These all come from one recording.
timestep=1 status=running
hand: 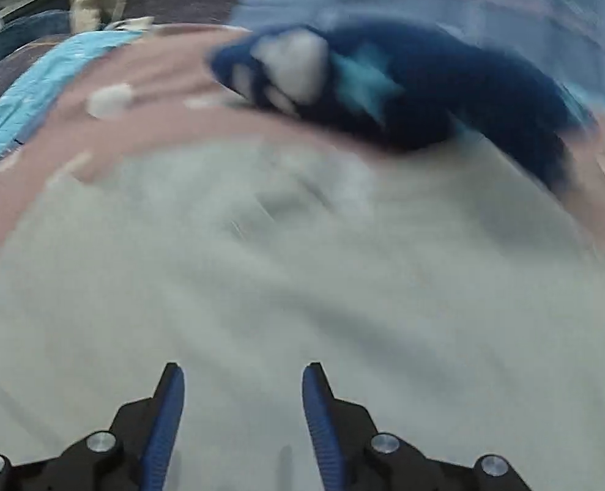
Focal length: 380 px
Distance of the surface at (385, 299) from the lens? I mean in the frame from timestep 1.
18.3 centimetres.
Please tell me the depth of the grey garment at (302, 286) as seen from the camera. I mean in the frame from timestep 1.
19.2 centimetres.
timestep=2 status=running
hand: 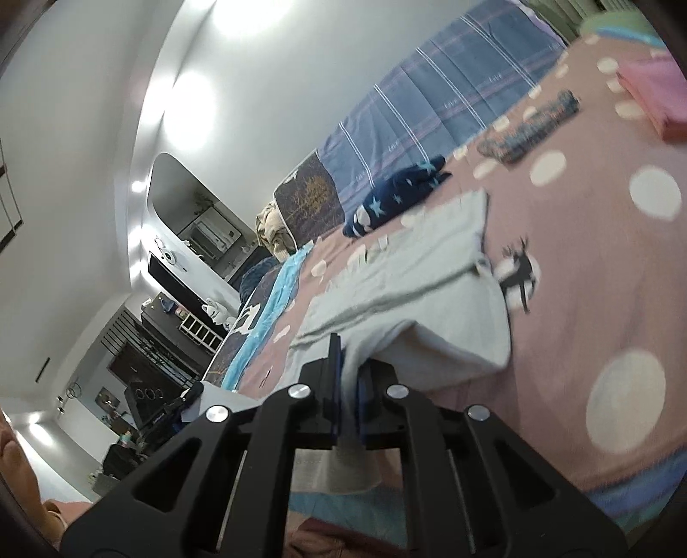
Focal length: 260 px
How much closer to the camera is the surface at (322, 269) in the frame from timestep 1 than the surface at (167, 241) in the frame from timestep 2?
278.3 centimetres.
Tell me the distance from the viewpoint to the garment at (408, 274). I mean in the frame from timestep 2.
40.5 centimetres.
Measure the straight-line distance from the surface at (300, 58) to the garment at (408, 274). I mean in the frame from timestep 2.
153.3 centimetres.
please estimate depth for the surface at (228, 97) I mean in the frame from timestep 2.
145.7 centimetres.
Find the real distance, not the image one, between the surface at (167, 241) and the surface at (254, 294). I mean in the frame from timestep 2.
261.4 centimetres.
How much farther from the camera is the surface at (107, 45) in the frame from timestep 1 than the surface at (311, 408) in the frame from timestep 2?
46.9 centimetres.
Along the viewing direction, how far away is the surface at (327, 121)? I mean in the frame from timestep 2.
139.2 centimetres.
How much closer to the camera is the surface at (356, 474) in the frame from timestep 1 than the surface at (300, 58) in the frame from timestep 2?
110.0 centimetres.
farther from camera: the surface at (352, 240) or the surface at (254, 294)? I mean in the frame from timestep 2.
The surface at (254, 294).
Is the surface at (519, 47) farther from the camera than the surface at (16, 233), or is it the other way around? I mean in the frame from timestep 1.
The surface at (519, 47).
